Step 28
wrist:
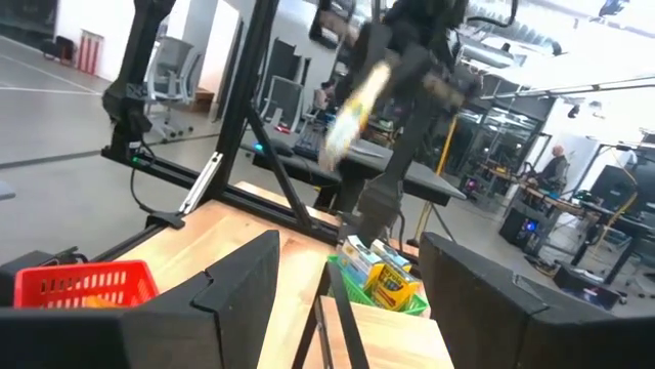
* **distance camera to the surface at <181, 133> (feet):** 13
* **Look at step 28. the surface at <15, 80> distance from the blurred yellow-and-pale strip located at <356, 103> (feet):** 16
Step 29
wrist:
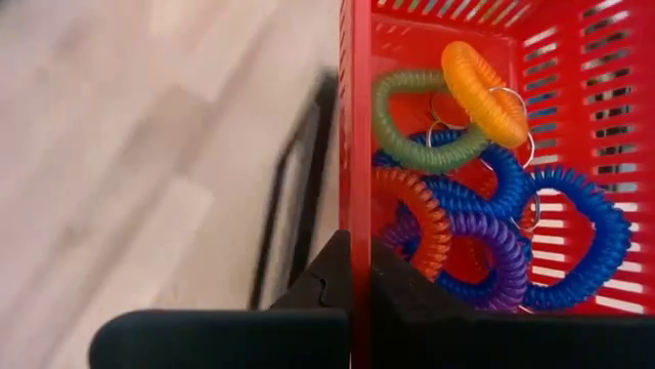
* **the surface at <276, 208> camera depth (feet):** 1
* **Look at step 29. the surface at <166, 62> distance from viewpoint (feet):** 1
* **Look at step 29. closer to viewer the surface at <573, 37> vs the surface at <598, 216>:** surface at <598, 216>
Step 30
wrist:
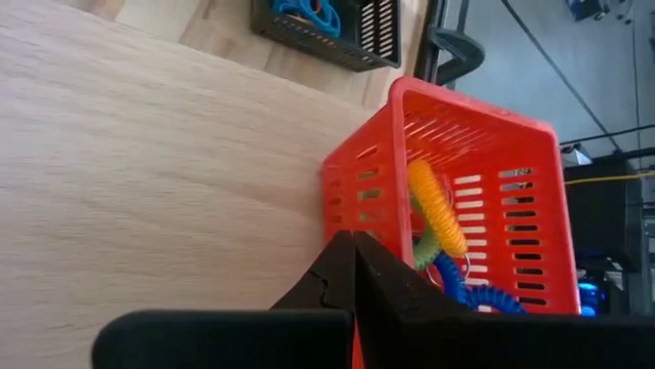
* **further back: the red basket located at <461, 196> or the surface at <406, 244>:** red basket located at <461, 196>
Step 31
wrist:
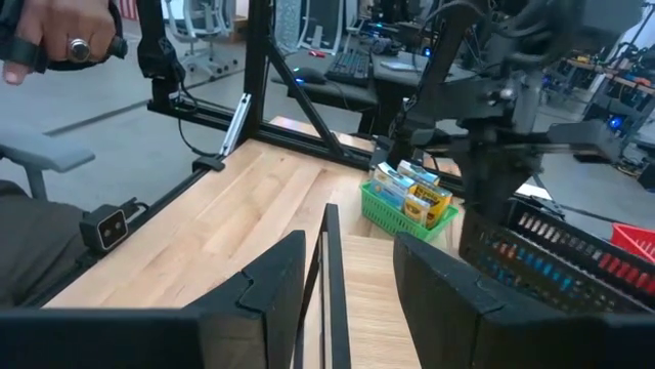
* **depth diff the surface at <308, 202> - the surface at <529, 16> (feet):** 1
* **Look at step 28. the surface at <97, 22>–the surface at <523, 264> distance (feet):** 20
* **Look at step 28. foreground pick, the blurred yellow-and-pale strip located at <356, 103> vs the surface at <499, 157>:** blurred yellow-and-pale strip located at <356, 103>
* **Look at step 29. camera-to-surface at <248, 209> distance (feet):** 1
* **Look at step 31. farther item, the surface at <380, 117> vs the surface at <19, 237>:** surface at <380, 117>
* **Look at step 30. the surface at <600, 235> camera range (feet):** 6
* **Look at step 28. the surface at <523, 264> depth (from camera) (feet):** 12
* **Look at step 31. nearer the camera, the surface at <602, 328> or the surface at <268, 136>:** surface at <602, 328>
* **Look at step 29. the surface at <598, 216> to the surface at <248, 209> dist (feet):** 1
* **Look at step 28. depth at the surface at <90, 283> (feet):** 1
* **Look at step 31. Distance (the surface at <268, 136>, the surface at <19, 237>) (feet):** 2
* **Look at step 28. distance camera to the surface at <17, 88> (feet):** 11
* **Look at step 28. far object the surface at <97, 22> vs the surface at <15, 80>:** surface at <97, 22>
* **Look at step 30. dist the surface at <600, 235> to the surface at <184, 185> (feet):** 7
